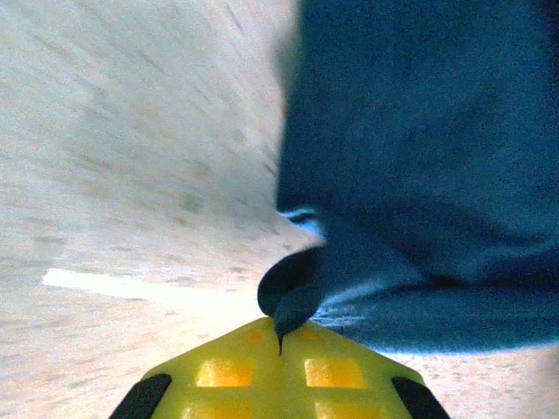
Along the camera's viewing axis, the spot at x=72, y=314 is eleven centimetres out.
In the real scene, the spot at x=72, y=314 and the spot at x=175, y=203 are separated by five centimetres, point to point.
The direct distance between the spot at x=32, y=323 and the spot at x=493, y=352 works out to twenty-two centimetres.
